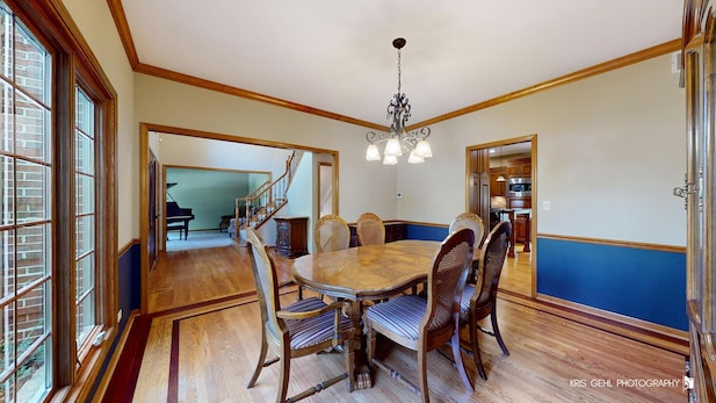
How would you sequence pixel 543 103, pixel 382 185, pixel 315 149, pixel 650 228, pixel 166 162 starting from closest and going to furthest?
1. pixel 650 228
2. pixel 543 103
3. pixel 315 149
4. pixel 382 185
5. pixel 166 162

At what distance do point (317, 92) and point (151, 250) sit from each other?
373cm

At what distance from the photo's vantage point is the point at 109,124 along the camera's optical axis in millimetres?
1891

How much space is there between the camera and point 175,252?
226 inches

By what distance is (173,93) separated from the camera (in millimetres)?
2820

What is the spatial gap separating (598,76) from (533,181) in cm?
121

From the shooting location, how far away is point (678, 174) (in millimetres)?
2327

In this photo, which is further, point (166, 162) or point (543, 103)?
point (166, 162)

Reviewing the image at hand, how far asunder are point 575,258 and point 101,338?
4.23 meters

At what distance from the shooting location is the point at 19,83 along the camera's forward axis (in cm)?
100

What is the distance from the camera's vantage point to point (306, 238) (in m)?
5.52

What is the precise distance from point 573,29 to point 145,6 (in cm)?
324

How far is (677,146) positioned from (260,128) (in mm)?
4224

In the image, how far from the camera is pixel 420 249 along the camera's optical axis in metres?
2.63

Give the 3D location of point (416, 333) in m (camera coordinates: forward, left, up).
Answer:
(1.55, -0.34, -0.77)

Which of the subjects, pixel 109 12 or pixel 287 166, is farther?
pixel 287 166

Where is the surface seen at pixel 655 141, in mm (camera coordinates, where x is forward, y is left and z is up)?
(2428, -2701, 552)

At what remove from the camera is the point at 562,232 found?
3022mm

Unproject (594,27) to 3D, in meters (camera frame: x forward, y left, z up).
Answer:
(2.07, -1.85, 1.37)

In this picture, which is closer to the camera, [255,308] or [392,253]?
[392,253]

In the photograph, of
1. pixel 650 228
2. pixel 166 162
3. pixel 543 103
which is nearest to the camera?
pixel 650 228

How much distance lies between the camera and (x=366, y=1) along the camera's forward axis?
5.89 ft

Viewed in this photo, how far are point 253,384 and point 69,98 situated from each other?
1903 millimetres
